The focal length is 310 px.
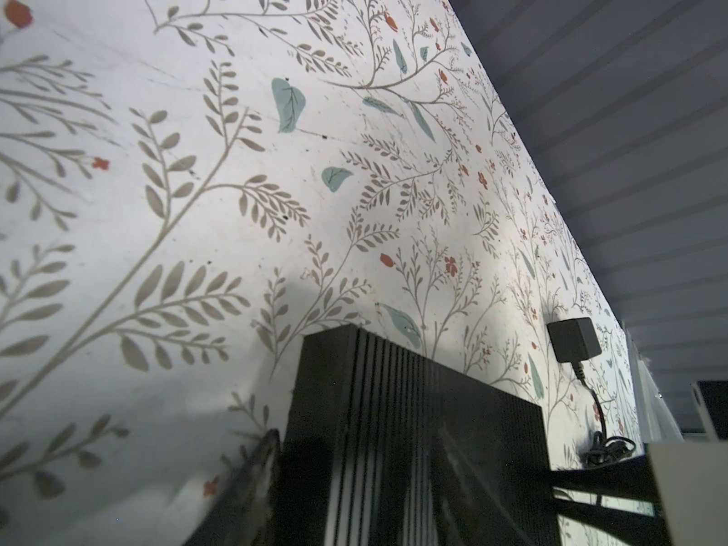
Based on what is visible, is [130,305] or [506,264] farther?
[506,264]

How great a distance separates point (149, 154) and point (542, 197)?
1.497ft

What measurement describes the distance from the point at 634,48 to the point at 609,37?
31 mm

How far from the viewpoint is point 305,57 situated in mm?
168

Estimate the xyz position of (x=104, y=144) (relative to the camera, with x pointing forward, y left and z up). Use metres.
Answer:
(0.090, 0.078, 0.036)

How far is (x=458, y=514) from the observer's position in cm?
7.0

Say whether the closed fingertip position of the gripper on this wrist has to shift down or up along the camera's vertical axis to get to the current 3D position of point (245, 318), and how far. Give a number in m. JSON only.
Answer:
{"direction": "up", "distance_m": 0.036}

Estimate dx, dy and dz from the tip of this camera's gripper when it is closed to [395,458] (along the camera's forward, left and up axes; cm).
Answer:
(0.0, -1.3, -0.2)

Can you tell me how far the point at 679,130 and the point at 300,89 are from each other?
1.640 feet

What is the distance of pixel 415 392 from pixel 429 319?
7.0cm

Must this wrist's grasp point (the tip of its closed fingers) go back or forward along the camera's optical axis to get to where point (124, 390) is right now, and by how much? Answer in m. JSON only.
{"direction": "back", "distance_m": 0.017}

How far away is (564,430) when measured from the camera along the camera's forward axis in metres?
0.255

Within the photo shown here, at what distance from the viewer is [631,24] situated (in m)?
0.371

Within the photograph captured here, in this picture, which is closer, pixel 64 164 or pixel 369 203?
pixel 64 164

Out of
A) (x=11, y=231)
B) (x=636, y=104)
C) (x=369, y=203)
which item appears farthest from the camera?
(x=636, y=104)

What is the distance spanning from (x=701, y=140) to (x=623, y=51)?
5.63 inches

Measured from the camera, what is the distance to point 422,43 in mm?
293

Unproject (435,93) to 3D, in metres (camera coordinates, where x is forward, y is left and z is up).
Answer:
(0.278, -0.064, 0.151)

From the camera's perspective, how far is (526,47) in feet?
1.395

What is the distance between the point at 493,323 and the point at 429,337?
0.080 metres

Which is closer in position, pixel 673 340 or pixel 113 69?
pixel 113 69

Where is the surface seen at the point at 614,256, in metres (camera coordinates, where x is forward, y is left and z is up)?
(0.508, -0.405, 0.024)

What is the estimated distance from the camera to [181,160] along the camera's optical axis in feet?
0.344

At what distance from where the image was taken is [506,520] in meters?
0.064

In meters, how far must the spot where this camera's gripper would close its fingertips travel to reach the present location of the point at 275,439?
0.024

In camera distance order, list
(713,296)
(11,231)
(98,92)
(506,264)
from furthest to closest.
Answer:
(713,296), (506,264), (98,92), (11,231)

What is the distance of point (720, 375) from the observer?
53.2 centimetres
